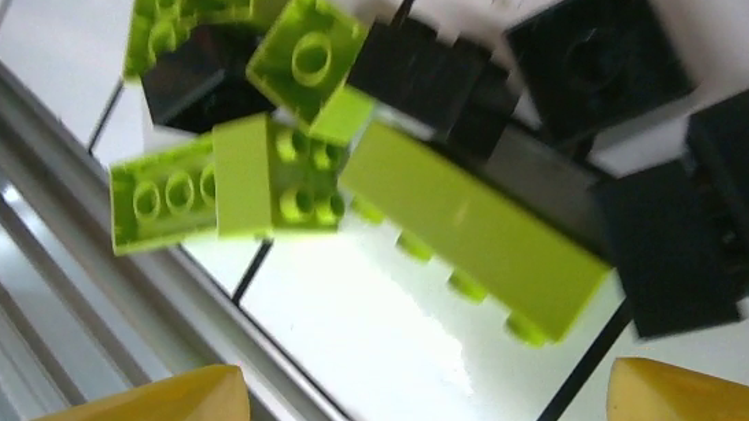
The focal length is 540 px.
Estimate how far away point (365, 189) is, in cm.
12.7
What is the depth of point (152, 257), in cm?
20.1
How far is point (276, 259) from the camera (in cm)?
17.6
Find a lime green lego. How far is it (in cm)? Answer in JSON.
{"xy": [505, 254], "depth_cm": 11.2}
